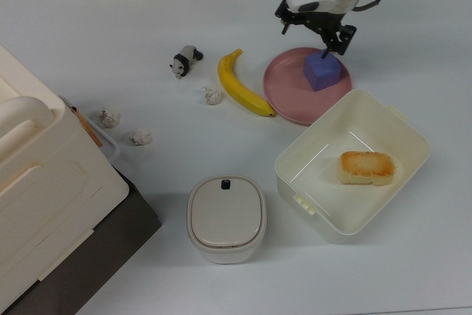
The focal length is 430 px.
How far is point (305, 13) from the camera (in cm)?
73.2
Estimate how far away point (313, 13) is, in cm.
71.3
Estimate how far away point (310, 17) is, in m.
0.725
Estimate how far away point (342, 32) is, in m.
0.766
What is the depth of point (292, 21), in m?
0.793
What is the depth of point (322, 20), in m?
0.717
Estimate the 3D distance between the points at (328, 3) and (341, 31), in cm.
11.6
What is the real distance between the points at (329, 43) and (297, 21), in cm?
7.1
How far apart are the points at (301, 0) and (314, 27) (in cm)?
13.9
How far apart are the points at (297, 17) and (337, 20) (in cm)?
9.2
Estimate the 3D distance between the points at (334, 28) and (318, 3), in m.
0.111
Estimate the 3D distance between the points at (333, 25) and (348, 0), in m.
0.085
